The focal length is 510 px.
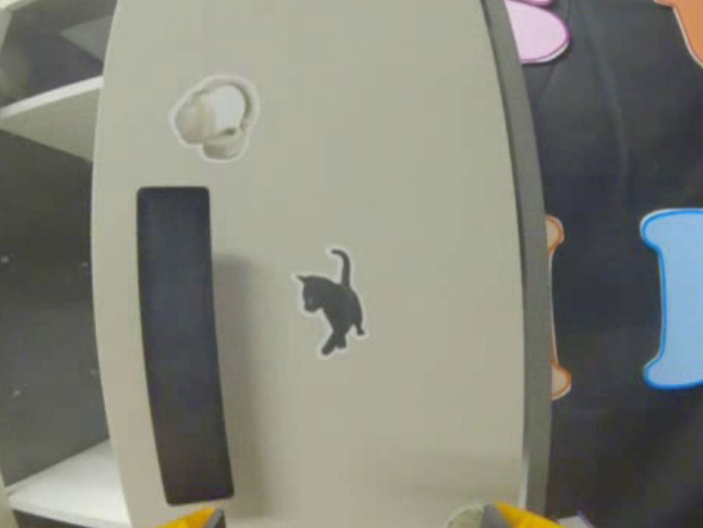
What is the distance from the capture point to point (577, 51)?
70.0cm

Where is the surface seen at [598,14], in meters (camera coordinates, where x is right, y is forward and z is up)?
(0.429, 0.695, 0.511)

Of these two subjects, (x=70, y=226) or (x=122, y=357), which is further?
(x=70, y=226)

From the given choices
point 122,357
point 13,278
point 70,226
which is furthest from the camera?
point 70,226

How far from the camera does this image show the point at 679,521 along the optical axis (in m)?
0.626

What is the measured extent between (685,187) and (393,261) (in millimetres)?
646

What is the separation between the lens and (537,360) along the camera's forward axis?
0.300 m

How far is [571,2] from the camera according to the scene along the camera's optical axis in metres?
0.707

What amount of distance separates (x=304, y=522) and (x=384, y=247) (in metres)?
0.189

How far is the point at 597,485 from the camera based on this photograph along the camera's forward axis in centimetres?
65.9

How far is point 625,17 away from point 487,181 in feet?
2.333

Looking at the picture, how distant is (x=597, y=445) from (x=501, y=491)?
0.501m

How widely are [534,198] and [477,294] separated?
0.283 ft

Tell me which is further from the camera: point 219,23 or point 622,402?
point 622,402

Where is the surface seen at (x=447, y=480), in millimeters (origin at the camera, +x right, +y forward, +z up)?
(61, 276, -152)

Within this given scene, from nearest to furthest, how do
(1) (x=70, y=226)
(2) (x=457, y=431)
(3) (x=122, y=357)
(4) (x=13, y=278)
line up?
(3) (x=122, y=357) → (2) (x=457, y=431) → (4) (x=13, y=278) → (1) (x=70, y=226)

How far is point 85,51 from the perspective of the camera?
0.566 m

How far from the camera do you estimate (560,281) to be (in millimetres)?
691

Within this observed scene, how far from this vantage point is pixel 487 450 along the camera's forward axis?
284 millimetres

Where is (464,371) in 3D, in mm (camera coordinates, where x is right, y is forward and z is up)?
(69, 285, -72)

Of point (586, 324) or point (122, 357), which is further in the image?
point (586, 324)

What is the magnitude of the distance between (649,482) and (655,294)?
0.360 m

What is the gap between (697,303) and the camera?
642 millimetres
